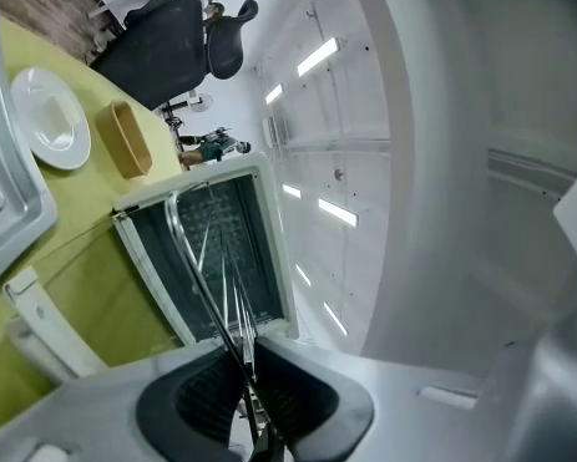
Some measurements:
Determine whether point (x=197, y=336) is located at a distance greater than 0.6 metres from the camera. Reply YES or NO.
NO

